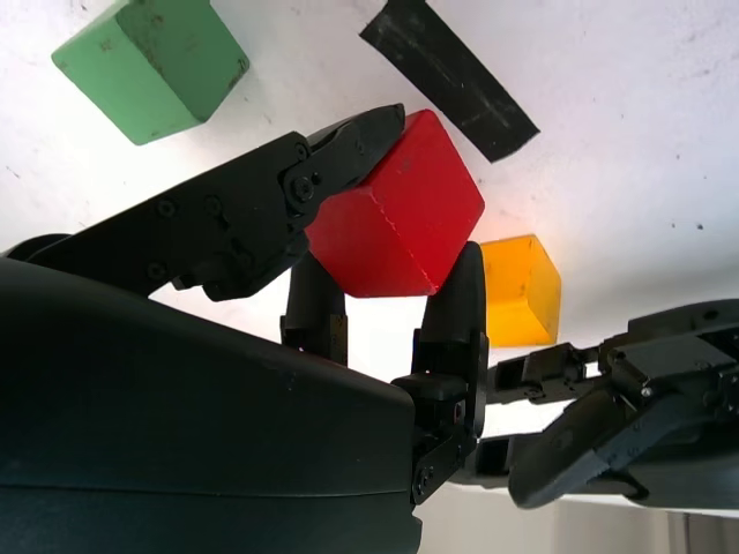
Now determine: the point at (99, 156) or the point at (542, 322), which is farther from the camera?
=> the point at (99, 156)
the point at (217, 413) vs the green block seen at (149, 62), which is further away
=> the green block seen at (149, 62)
Is the distance from the camera to the point at (507, 516) smaller than the distance from the camera to the point at (661, 121)? Reply YES or NO.
=> NO
